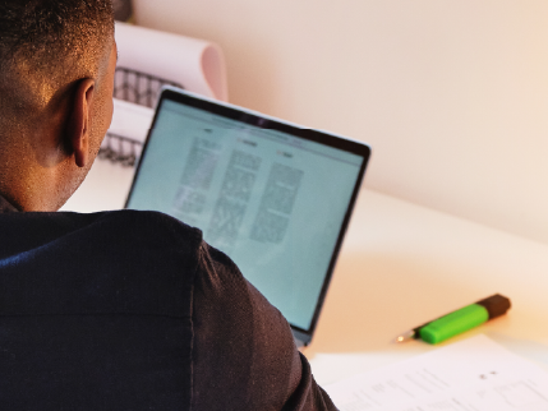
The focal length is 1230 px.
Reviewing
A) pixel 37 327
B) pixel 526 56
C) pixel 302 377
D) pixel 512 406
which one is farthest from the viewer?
pixel 526 56

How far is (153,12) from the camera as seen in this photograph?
210 cm

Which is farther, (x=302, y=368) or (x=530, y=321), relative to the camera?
(x=530, y=321)

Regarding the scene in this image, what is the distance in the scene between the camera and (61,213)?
0.83 m

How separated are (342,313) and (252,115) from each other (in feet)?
0.89

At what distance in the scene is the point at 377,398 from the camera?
4.32ft

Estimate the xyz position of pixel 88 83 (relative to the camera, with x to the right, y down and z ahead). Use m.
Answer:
(-0.13, -0.09, 0.88)

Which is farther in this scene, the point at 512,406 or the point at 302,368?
the point at 512,406

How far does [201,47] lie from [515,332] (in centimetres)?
68

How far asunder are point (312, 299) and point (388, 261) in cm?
22

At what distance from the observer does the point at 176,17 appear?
2060 mm

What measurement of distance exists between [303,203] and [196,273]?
696 millimetres

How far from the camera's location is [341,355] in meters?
1.43

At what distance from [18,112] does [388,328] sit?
0.75 m

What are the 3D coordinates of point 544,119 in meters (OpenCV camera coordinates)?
(0.36, -0.12, 1.67)

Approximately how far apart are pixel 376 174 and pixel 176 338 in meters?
1.14

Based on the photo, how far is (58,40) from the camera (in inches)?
33.6

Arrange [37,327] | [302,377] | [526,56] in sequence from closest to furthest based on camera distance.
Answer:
1. [37,327]
2. [302,377]
3. [526,56]

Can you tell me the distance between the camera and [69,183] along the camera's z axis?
928mm

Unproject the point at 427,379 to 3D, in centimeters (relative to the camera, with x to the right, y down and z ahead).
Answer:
(16, 19, 136)

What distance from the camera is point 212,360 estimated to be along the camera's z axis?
2.70 feet

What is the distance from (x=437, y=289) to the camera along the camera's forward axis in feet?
5.19

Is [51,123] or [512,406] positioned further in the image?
[512,406]
